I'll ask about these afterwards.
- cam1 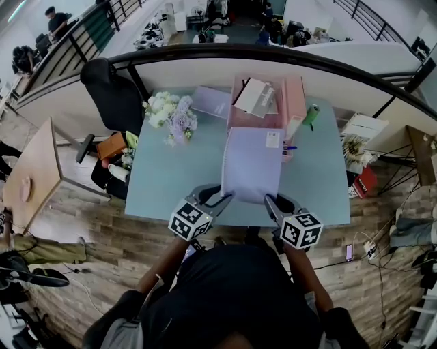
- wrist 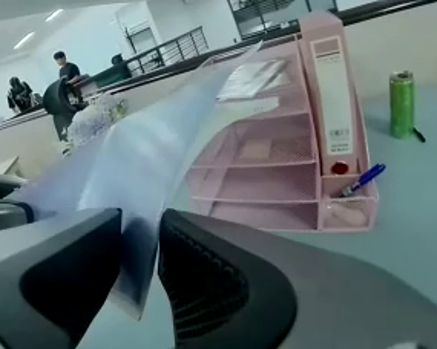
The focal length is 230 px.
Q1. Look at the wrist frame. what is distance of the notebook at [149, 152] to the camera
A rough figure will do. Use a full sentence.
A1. The camera sees the notebook at [149, 152] at a depth of 118mm.

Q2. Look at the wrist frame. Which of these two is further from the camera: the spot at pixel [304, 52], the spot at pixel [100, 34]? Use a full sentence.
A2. Seen from the camera, of the spot at pixel [304, 52] and the spot at pixel [100, 34] the further one is the spot at pixel [100, 34].

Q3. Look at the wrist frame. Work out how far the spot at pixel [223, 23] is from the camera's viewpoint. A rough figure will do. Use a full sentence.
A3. In camera coordinates, the spot at pixel [223, 23] has a depth of 5755mm.

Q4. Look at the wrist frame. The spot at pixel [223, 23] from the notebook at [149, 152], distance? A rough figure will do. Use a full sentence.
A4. distance from the spot at pixel [223, 23] to the notebook at [149, 152] is roughly 7030mm

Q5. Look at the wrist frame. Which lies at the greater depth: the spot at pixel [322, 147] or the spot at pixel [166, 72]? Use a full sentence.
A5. From the camera's viewpoint, the farther of the spot at pixel [322, 147] and the spot at pixel [166, 72] is the spot at pixel [166, 72].

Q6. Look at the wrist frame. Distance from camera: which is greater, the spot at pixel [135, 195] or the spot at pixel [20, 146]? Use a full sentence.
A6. Comparing the spot at pixel [135, 195] with the spot at pixel [20, 146], the object at greater depth is the spot at pixel [20, 146].

